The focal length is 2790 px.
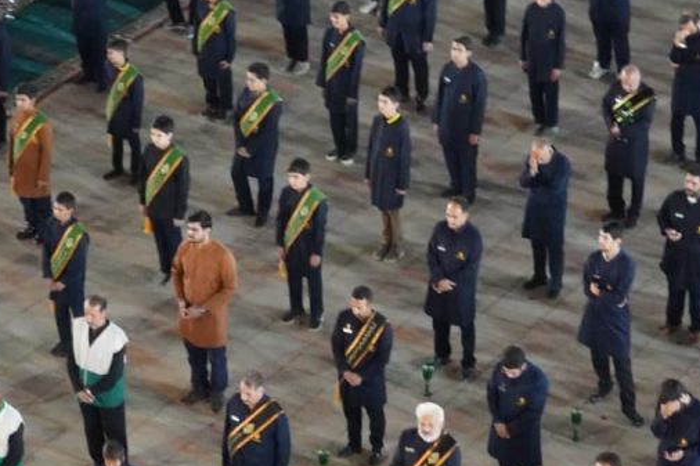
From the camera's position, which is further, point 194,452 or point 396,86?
point 396,86

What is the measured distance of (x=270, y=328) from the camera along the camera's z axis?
24.6 meters

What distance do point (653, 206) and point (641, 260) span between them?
43.2 inches

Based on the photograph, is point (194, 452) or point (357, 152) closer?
point (194, 452)

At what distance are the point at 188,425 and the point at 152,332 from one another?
59.5 inches

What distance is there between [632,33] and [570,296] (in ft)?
18.0

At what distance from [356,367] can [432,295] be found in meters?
1.64

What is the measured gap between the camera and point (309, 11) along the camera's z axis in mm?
28395

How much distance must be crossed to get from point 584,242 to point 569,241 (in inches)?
5.6

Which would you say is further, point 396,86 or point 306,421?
point 396,86

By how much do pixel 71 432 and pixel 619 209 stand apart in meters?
5.98

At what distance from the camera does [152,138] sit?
81.2ft

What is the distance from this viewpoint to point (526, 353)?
2424 cm

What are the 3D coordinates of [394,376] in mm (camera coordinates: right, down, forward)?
(386, 1235, 23915)

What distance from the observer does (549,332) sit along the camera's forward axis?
24.6 m

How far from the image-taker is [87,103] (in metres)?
28.2

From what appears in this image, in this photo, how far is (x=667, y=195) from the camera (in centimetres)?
2614

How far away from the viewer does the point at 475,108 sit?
84.7ft

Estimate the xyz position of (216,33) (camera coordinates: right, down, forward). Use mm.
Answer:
(-1293, -1930, 27060)

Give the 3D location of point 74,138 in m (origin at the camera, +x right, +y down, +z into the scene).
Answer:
(-2.71, -0.93, 27.52)

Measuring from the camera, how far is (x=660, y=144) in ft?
90.6
